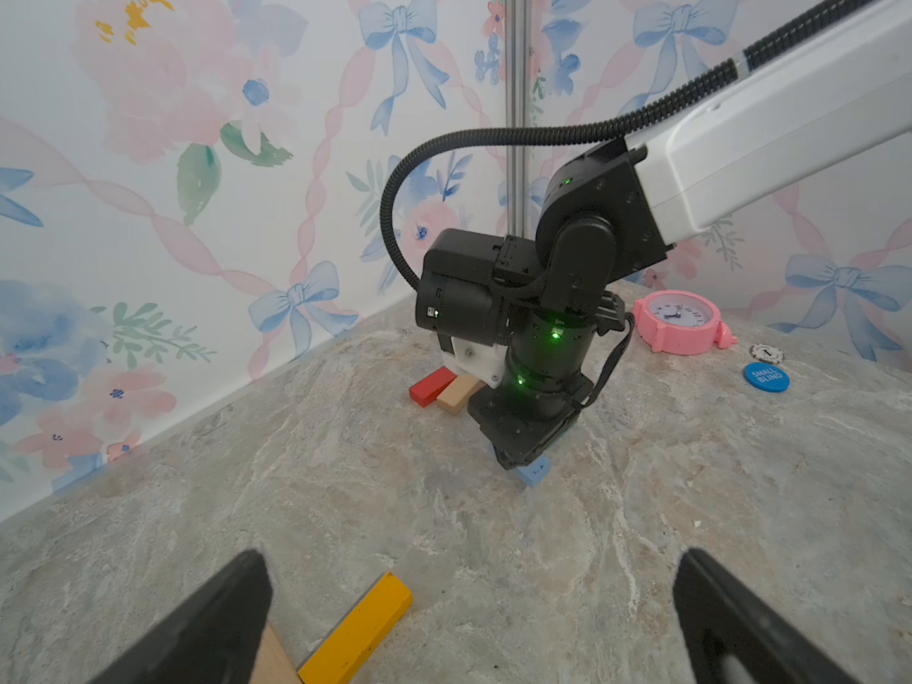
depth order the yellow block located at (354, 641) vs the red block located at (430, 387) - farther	The red block.
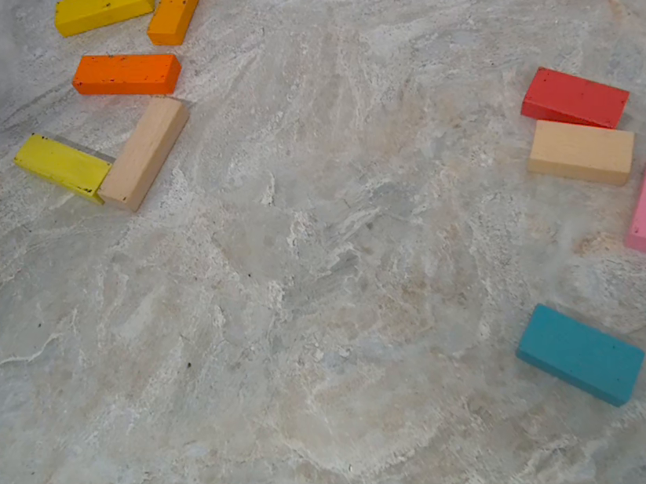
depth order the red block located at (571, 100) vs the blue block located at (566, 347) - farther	The red block.
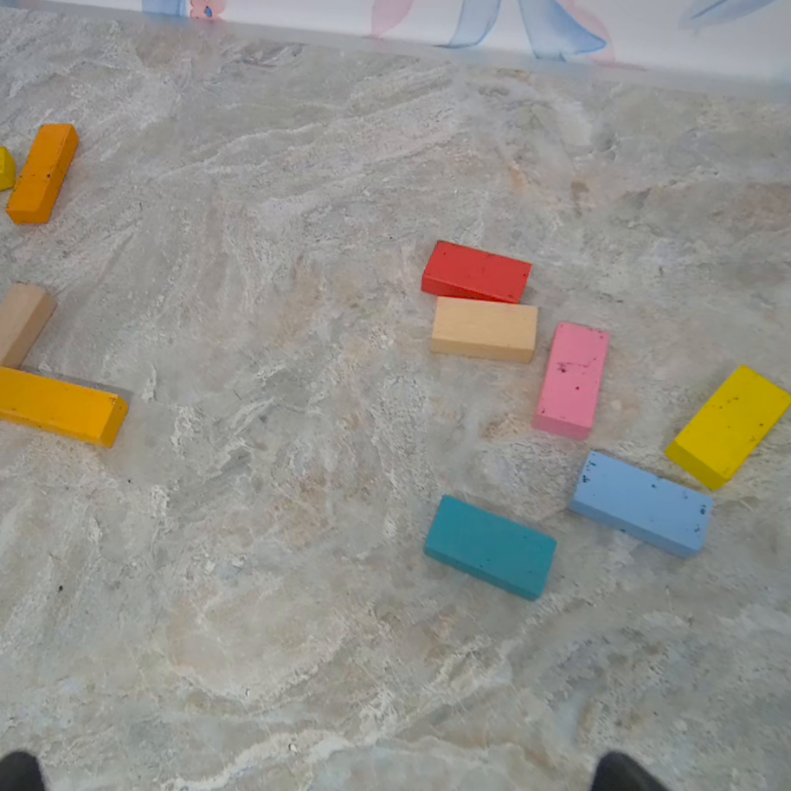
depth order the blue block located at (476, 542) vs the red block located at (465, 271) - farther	The red block.
